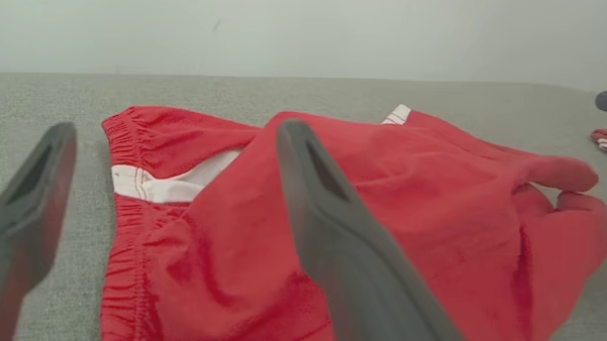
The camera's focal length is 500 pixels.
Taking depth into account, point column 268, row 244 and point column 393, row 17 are 55.5 centimetres apart.
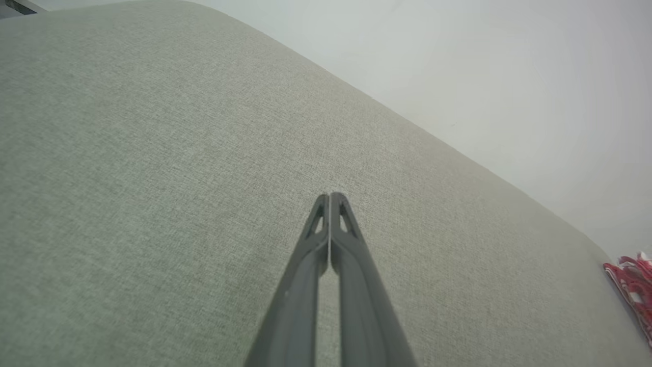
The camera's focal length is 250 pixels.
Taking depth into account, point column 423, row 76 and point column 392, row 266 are 52.0 centimetres apart.
